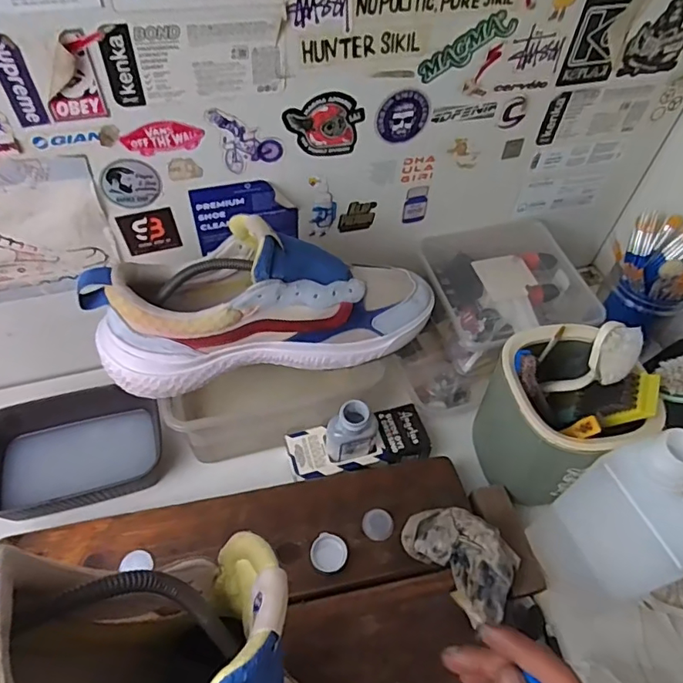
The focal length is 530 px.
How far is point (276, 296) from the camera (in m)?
0.408
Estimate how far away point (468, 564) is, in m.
0.417
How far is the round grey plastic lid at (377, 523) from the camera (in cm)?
46.8
